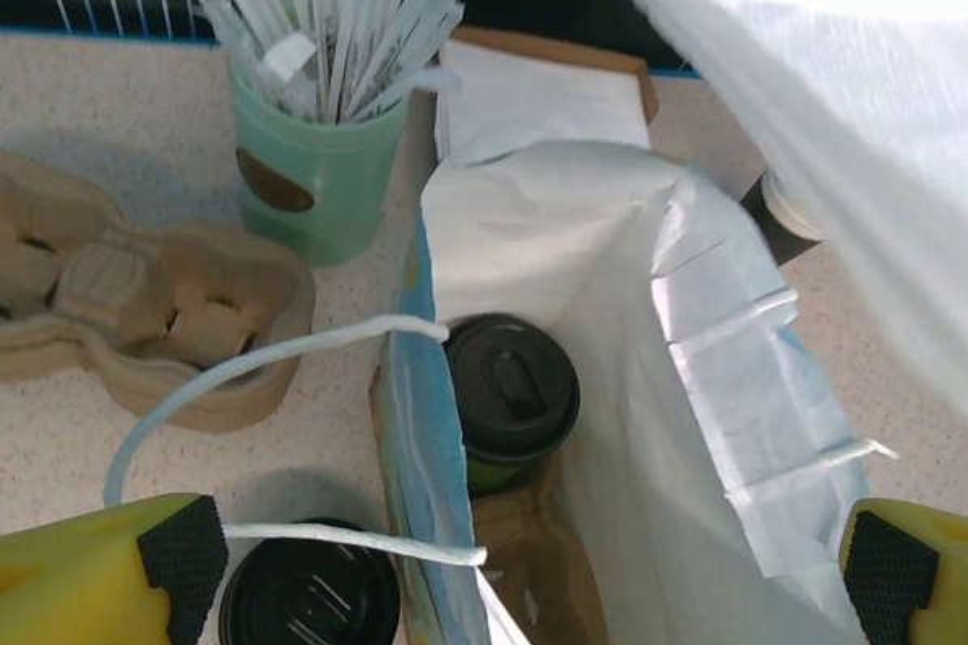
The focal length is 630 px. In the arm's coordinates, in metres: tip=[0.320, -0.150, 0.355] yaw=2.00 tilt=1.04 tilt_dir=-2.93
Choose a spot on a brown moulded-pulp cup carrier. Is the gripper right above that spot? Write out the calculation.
Brown moulded-pulp cup carrier: at (543, 568)
Going straight down, the gripper lands at: (337, 621)
Error right in the picture ≈ 0.123 m
Error up in the picture ≈ 0.035 m
Picture right, in the arm's axes = (cos(yaw), sin(yaw)) = (cos(2.00), sin(2.00)) = (-0.416, 0.909)
Picture up, in the arm's axes = (-sin(yaw), cos(yaw)) = (-0.909, -0.416)
Move = error right × picture right + error up × picture up = 0.123 × (-0.416, 0.909) + 0.035 × (-0.909, -0.416) = (-0.083, 0.097) m
New position = tip + move = (0.320, -0.150) + (-0.083, 0.097) = (0.237, -0.053) m
Distance to move = √((-0.083)² + 0.097²) = 0.128 m
Lined up (within 0.02 m)? 0.128 ≥ 0.02, so no
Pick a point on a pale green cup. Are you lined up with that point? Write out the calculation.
Pale green cup: at (316, 179)
Going straight down, the gripper lands at: (337, 621)
Error right in the picture ≈ -0.056 m
Error up in the picture ≈ 0.236 m
Picture right, in the arm's axes = (cos(yaw), sin(yaw)) = (cos(2.00), sin(2.00)) = (-0.416, 0.909)
Picture up, in the arm's axes = (-sin(yaw), cos(yaw)) = (-0.909, -0.416)
Move = error right × picture right + error up × picture up = -0.056 × (-0.416, 0.909) + 0.236 × (-0.909, -0.416) = (-0.191, -0.149) m
New position = tip + move = (0.320, -0.150) + (-0.191, -0.149) = (0.129, -0.299) m
Distance to move = √((-0.191)² + (-0.149)²) = 0.242 m
Lined up (within 0.02 m)? 0.242 ≥ 0.02, so no
